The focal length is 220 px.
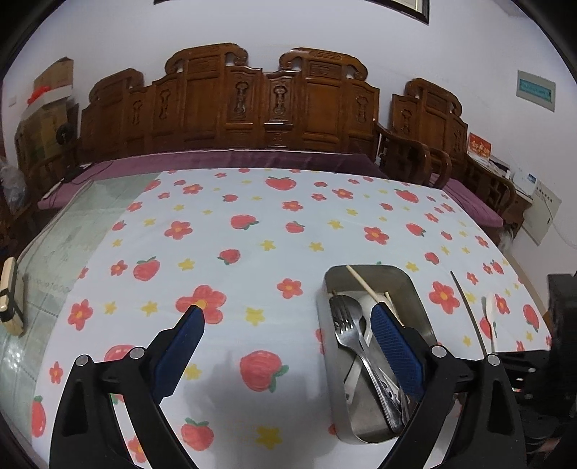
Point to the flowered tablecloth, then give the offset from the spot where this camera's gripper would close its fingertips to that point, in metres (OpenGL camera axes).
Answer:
[252,231], offset (-0.065, 0.061, -0.267)

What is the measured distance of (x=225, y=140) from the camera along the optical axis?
3.710 ft

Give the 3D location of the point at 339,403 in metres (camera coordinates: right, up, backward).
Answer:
(0.047, -0.145, -0.162)

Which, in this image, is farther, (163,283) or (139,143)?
(139,143)

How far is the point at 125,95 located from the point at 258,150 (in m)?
1.051

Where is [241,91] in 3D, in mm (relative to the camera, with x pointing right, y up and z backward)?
(-262, 872, -1013)

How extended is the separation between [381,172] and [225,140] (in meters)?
0.875

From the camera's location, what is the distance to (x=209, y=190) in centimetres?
50.9

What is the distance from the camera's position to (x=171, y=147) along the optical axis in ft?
3.651

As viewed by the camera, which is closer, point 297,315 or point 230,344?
point 230,344

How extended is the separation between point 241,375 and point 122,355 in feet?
0.511

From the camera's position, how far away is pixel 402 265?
0.359 m

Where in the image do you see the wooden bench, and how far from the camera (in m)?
(230, 105), 1.046 m

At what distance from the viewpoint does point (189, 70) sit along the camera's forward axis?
0.908 metres

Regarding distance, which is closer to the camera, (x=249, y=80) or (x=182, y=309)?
(x=182, y=309)

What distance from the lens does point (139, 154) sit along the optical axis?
3.617 ft

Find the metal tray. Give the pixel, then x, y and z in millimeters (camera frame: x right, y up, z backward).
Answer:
[410, 290], at (160, -58, -254)

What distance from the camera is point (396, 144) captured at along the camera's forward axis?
0.914 meters

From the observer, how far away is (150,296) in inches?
10.53

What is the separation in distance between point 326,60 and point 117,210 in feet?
4.168
